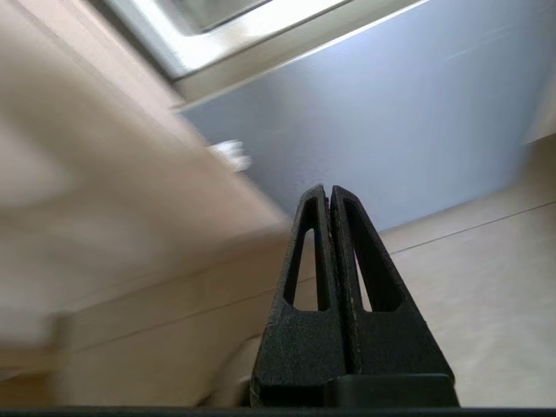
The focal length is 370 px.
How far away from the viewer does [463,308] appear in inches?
39.77

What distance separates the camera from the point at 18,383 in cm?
134.5

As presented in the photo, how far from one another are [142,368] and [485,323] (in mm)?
1132

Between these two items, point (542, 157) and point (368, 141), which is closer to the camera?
point (368, 141)

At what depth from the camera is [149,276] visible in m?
1.330

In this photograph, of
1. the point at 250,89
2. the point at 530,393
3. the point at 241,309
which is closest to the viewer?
the point at 250,89

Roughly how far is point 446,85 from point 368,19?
21.1cm

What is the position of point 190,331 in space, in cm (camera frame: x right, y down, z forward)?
(-30.6, 43.2, 132.8)

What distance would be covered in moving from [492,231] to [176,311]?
1095 millimetres

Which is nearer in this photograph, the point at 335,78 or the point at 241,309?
the point at 335,78

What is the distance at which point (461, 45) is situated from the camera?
552mm

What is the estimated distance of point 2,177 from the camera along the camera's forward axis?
2.404 ft

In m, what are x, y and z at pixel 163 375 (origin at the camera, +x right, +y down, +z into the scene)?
(-0.393, 0.572, 1.299)

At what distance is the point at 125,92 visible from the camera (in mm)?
620

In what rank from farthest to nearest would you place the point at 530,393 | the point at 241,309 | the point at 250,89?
1. the point at 241,309
2. the point at 530,393
3. the point at 250,89

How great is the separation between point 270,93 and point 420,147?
374mm

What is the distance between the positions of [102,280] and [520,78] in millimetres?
1286

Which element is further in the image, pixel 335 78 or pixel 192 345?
pixel 192 345

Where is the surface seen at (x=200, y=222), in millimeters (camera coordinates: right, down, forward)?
(-212, 37, 1041)

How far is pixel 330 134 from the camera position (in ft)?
2.222

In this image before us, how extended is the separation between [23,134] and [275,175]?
0.445 meters

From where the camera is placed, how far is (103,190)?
0.832 m

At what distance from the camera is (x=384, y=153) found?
30.23 inches
